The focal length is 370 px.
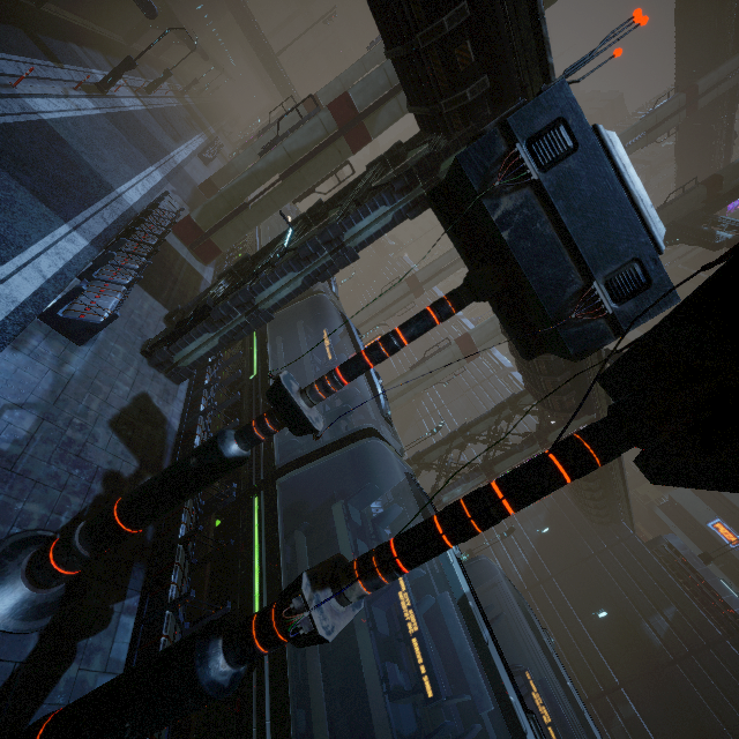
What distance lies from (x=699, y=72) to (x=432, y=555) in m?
49.7

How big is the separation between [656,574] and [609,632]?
453 cm

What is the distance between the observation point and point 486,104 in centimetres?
858

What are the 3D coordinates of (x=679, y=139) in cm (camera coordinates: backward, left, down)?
(-3853, -3233, -2402)

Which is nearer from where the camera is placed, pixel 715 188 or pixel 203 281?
pixel 203 281

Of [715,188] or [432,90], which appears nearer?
[432,90]

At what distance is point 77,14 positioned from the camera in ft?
80.4

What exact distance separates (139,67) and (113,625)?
42.1 meters

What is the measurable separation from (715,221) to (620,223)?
89.9 feet

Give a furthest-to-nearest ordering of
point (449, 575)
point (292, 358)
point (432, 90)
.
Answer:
point (292, 358) > point (432, 90) > point (449, 575)

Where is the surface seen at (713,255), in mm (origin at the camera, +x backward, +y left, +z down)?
(-43125, -40093, -13274)

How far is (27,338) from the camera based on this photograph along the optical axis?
7.73 m

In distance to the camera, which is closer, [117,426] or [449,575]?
[449,575]

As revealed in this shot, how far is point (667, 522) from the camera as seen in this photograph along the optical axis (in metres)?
31.4

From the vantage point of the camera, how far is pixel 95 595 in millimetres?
6141

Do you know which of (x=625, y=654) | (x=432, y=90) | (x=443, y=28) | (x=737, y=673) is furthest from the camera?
(x=625, y=654)

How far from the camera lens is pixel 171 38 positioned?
136 feet

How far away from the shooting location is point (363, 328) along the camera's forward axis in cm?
3550

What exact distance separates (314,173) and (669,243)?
22214 millimetres

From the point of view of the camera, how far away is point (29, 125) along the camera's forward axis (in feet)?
40.2

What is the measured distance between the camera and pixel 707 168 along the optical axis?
37.7 metres

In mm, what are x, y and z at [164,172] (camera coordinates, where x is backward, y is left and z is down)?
(-21562, 11960, -11489)

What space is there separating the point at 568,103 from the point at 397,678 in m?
8.04
